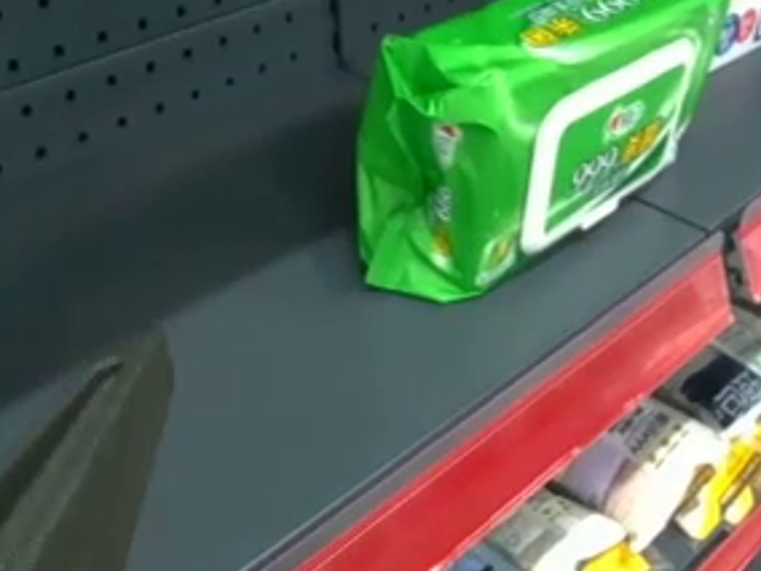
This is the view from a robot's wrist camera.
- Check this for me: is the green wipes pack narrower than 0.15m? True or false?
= true
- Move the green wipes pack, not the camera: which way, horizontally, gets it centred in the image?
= left
